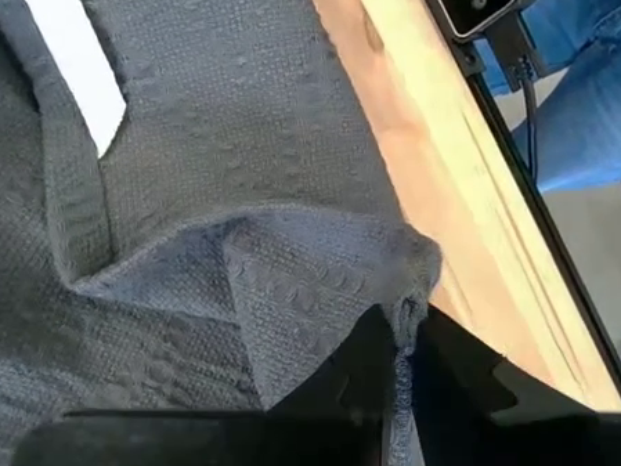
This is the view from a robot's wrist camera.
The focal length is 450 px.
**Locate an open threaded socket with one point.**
Open threaded socket not found.

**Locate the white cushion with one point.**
Not in view.

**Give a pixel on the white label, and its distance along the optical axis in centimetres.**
(x=73, y=65), 15.6 cm

